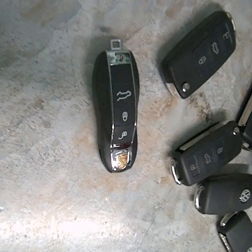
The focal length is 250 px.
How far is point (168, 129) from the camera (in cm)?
20.2
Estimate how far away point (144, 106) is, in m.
0.190
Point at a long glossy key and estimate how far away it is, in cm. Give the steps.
Location: (118, 116)
Opposite edges: (95, 107), (138, 105)
Apparent size = √((138 − 95)² + (107 − 105)²) = 43 px
True size ≈ 2.8 cm
Depth = focal length × true size / apparent size = 250 × 2.8 / 43 = 16.3 cm
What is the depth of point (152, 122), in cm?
19.6
